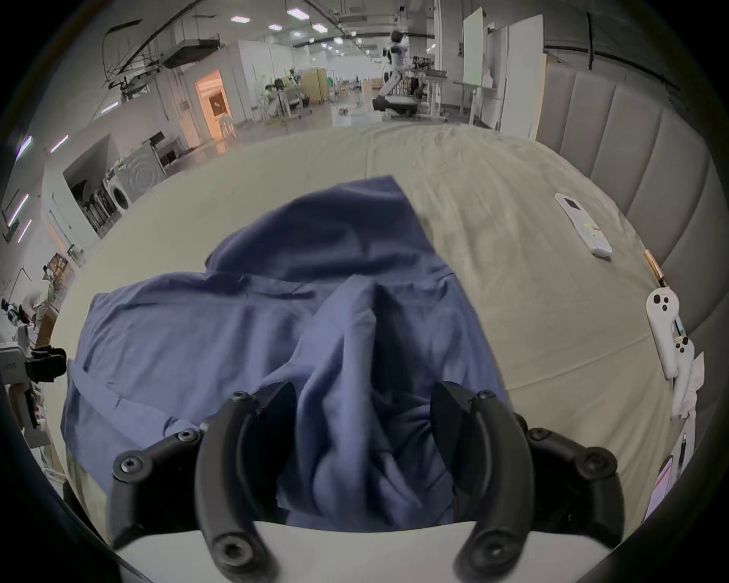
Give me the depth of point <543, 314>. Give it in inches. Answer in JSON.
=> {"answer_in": 5}
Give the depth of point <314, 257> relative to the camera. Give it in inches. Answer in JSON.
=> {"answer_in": 9}
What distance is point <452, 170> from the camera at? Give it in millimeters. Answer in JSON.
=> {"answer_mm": 289}
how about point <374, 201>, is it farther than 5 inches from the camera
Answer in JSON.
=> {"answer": true}
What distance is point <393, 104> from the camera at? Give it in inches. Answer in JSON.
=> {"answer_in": 95}
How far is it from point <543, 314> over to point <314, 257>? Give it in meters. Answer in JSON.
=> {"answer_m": 0.22}
